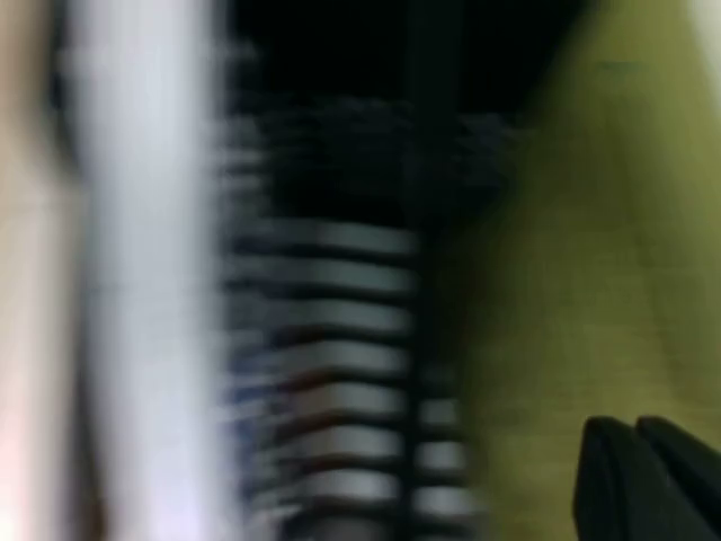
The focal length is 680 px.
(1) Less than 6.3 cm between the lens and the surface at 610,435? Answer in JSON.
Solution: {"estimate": false}
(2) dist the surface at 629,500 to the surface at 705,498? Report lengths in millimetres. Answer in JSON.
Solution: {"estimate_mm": 11}
